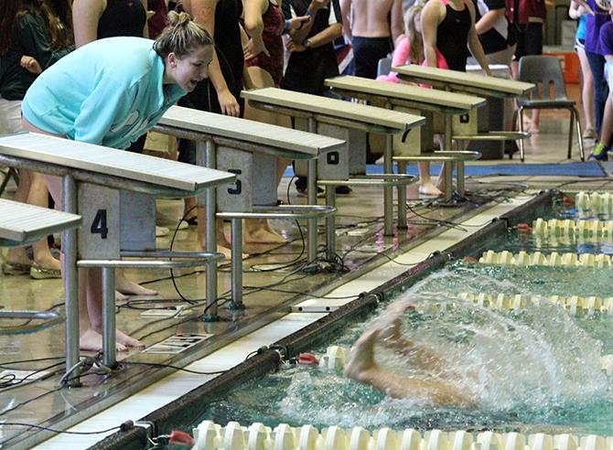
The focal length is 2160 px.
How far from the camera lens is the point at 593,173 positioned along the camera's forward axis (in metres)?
17.5

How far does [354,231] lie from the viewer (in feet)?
41.8

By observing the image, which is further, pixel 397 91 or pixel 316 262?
pixel 397 91

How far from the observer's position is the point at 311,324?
27.6 ft

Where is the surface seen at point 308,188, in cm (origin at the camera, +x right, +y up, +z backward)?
(1, 18, -1065)

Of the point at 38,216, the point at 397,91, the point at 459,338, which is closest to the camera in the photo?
the point at 38,216

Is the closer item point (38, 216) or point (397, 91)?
point (38, 216)

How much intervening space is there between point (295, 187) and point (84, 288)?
823 cm

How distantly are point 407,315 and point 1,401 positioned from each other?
267 centimetres

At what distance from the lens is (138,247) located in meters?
7.71

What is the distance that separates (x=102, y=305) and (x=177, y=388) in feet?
1.28

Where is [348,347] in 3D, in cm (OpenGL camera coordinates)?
(16, -45, -804)

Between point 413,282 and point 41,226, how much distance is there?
14.5ft

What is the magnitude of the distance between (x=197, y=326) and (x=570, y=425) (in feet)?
7.93

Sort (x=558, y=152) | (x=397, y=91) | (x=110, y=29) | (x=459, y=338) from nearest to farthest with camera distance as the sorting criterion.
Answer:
1. (x=459, y=338)
2. (x=110, y=29)
3. (x=397, y=91)
4. (x=558, y=152)

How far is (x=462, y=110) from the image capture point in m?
13.4

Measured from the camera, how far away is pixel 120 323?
8559mm

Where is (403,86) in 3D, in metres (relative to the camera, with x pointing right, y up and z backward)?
(0.61, 0.87, -13.53)

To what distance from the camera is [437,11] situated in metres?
14.9

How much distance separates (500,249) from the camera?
12.1 meters

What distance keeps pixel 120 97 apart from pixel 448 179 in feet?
23.8

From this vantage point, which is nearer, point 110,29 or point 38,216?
point 38,216

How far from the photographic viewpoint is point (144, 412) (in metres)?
6.53
